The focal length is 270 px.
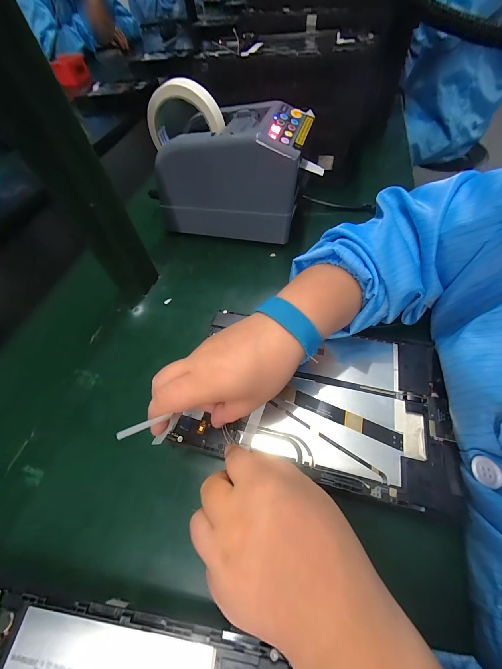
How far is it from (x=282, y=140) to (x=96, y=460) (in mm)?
372

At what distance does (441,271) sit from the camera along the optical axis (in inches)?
9.19

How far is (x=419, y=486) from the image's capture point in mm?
199

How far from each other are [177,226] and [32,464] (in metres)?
0.338

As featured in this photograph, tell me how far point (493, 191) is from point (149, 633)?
1.228ft

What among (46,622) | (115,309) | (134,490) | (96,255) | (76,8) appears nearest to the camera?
(46,622)

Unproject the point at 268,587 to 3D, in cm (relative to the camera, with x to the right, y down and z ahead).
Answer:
(0.8, 12.4, 13.0)

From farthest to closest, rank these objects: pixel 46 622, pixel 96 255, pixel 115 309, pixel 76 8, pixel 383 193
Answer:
1. pixel 76 8
2. pixel 115 309
3. pixel 96 255
4. pixel 383 193
5. pixel 46 622

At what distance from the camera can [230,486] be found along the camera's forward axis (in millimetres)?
164

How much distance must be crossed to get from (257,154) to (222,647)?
0.409 metres

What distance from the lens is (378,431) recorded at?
0.225 m

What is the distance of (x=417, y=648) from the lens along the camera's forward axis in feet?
0.407

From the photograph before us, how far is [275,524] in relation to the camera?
0.137m

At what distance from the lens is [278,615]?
0.128 metres

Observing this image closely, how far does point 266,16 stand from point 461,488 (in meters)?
0.696

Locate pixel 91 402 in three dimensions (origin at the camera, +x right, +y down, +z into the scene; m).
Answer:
(-0.166, 0.070, 0.277)

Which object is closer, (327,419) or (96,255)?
(327,419)

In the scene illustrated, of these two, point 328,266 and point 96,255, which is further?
point 96,255

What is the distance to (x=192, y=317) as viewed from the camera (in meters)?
0.331

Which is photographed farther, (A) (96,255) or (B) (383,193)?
(A) (96,255)

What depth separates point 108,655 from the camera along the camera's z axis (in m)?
0.161

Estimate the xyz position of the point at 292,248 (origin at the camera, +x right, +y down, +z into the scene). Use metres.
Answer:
(0.059, -0.122, 0.378)

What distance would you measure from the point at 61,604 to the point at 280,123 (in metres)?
0.465
